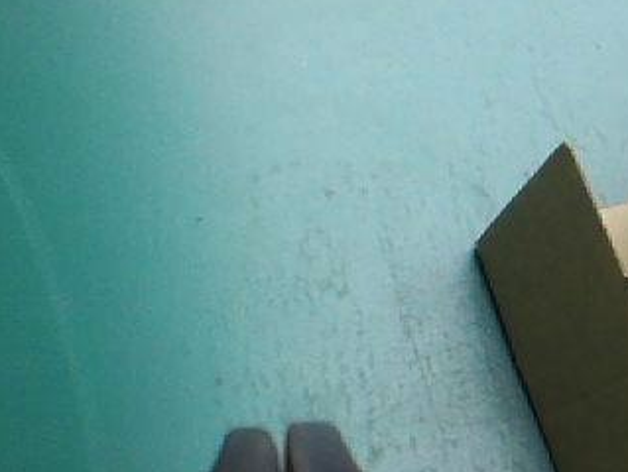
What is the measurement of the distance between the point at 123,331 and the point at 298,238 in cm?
9.6

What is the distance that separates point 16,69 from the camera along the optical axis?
1.688 feet

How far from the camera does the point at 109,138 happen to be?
19.64 inches

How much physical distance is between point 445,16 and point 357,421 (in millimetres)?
230

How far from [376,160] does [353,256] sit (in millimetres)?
55

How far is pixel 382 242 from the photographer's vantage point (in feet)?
1.57

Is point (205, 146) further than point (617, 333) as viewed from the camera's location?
Yes

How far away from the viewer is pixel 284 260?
0.47m

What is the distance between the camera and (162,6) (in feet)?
1.75

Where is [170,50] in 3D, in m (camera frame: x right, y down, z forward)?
(-0.077, -0.100, 0.522)

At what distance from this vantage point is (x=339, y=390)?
447 millimetres

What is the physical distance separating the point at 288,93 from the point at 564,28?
0.15 metres

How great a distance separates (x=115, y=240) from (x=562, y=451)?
0.23 meters

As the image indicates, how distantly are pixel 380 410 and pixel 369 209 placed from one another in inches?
4.01

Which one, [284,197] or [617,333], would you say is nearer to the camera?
[617,333]

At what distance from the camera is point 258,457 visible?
0.347ft

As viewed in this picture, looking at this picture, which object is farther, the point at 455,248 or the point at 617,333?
the point at 455,248

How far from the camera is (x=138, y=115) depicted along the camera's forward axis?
50.5cm

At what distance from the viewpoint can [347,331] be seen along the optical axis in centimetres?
45.9

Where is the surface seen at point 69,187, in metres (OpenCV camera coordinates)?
(-0.123, -0.024, 0.487)

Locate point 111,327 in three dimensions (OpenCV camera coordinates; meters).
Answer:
(-0.096, 0.043, 0.457)
